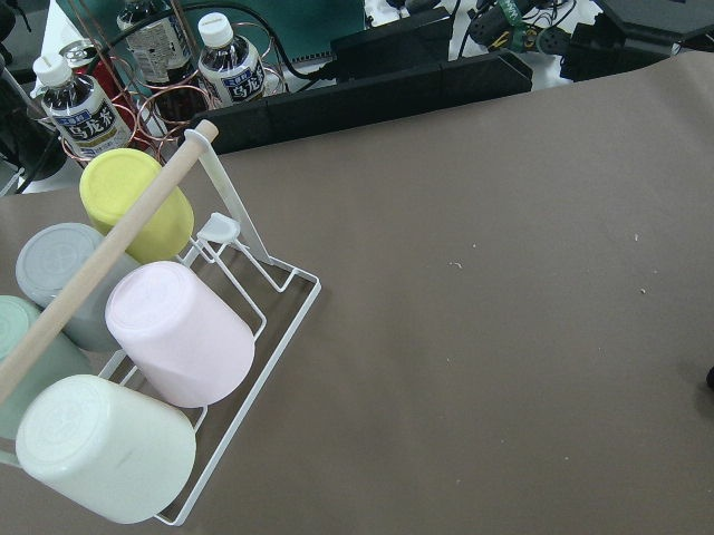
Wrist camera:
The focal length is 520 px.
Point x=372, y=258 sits 488 mm from the camera.
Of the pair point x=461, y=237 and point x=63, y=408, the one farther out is point x=461, y=237.
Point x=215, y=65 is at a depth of 517 mm.
